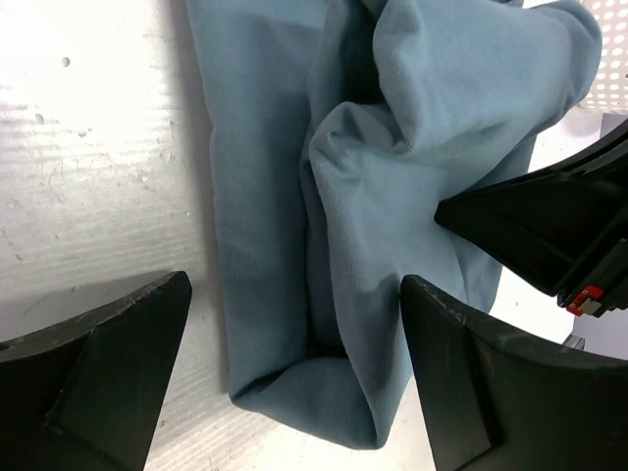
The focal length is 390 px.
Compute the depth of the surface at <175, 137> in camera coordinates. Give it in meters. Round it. ~0.14 m.
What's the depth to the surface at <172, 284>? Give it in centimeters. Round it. ~13 cm.
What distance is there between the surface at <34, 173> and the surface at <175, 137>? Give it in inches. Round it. ~2 in.
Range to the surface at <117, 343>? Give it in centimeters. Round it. ~10 cm.
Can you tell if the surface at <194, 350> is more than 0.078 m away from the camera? Yep.
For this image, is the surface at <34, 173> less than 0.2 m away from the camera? Yep.
